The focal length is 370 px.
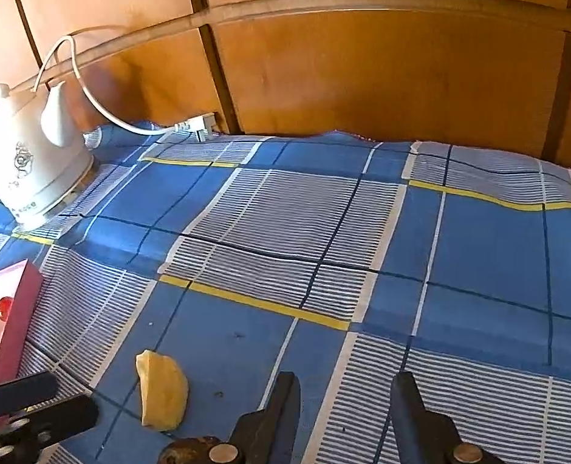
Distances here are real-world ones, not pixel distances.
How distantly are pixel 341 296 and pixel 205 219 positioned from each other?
0.158m

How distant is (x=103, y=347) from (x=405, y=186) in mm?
289

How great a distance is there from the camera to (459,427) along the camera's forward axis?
0.552ft

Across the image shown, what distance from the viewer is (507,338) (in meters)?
0.198

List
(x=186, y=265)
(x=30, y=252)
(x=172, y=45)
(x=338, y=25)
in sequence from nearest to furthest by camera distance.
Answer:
(x=186, y=265) → (x=338, y=25) → (x=30, y=252) → (x=172, y=45)

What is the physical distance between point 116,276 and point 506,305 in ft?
1.046

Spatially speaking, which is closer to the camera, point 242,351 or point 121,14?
point 242,351

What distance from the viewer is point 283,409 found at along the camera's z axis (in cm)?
9.6

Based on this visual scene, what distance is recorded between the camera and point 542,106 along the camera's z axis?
0.295 m

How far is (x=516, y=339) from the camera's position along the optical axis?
0.644 ft

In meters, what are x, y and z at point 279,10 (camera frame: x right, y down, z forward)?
(-0.015, -0.236, 0.348)

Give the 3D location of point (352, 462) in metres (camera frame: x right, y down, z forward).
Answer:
(0.033, 0.123, 0.170)

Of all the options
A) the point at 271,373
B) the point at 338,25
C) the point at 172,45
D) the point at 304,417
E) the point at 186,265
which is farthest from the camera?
the point at 172,45

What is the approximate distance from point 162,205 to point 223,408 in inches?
9.03

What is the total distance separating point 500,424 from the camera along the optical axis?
0.535 ft

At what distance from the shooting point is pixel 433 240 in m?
0.269

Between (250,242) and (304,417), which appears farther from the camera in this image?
(250,242)

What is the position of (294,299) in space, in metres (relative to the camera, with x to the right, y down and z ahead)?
(0.006, 0.047, 0.259)

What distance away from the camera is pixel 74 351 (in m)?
0.263

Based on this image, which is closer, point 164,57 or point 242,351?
point 242,351

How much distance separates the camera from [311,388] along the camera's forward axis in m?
0.208

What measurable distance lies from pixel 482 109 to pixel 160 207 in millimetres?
343

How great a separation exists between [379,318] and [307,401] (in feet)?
0.236
